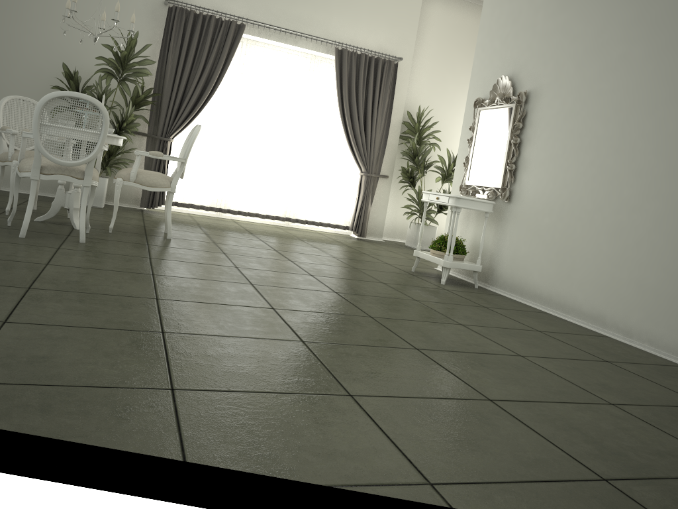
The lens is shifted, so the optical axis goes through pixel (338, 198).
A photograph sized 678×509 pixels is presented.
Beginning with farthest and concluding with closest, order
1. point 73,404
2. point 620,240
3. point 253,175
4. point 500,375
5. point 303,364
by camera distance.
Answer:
1. point 253,175
2. point 620,240
3. point 500,375
4. point 303,364
5. point 73,404

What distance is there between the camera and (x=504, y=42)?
5772 millimetres

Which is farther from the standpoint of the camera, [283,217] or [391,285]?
[283,217]

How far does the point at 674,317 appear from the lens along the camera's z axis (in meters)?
3.61

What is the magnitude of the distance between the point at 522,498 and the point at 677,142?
3046 mm

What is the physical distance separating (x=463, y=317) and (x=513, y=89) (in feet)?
8.54

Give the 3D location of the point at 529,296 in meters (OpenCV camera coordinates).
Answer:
(1.59, 0.81, 4.88)

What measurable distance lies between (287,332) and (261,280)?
1257 millimetres

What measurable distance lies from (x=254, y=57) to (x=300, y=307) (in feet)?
17.1

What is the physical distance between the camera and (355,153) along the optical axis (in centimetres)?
817

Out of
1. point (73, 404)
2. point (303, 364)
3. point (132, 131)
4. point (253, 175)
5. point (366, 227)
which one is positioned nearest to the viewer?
point (73, 404)

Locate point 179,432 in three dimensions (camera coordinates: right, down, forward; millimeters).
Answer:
(-428, 626, 1571)

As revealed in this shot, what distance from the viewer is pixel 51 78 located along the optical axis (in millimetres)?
7075

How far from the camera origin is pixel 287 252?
5.61 m

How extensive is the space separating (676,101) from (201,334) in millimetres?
3319

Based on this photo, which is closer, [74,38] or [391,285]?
[391,285]

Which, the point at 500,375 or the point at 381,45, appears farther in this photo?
the point at 381,45

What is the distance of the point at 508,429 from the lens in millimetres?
1992

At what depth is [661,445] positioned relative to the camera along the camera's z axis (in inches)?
81.7

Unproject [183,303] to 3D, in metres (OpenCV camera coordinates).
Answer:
(-0.79, 0.53, 2.97)

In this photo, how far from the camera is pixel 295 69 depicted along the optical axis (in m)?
8.03

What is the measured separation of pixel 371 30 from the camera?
840cm

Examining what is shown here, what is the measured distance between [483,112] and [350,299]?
2.85 metres
